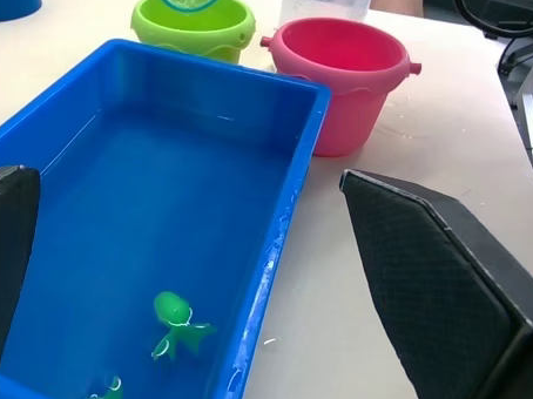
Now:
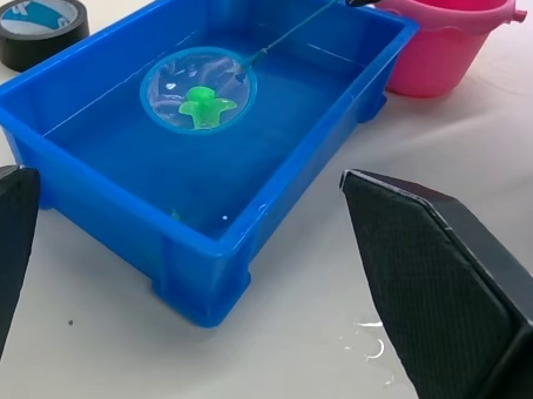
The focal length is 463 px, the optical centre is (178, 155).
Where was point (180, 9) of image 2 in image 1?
[71, 97]
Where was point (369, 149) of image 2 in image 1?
[304, 226]
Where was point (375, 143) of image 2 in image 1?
[308, 218]
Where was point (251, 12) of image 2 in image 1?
[151, 88]
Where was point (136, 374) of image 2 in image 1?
out of view
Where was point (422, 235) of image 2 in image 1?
on the gripper
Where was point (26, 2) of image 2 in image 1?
out of view
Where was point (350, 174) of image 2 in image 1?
on the gripper
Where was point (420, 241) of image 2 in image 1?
on the gripper
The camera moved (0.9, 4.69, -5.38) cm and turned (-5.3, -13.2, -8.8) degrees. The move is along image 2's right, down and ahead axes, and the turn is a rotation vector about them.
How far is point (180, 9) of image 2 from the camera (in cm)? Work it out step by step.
Same point in image 1: (71, 97)
Lens distortion: small
Without the rotation = (71, 97) rotated by (5.3, 13.2, 8.8) degrees = (192, 47)
Disparity in y = 47 - 9 = 38 px
Pixels from centre = 47 - 155 = -108 px
Depth = (focal length * move down - pixels from centre * move ahead) / disparity = (463 * 4.69 - (-108) * (-5.38)) / 38 = (2171.47 - 581.04) / 38 = 1590.43 / 38 = 41.9 cm
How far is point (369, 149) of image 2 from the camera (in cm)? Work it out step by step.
Same point in image 1: (304, 226)
Lens distortion: small
Without the rotation = (304, 226) rotated by (5.3, 13.2, 8.8) degrees = (415, 216)
Disparity in y = 216 - 149 = 67 px
Pixels from centre = 216 - 155 = 61 px
Depth = (focal length * move down - pixels from centre * move ahead) / disparity = (463 * 4.69 - 61 * (-5.38)) / 67 = (2171.47 - (-328.18)) / 67 = 2499.65 / 67 = 37.3 cm
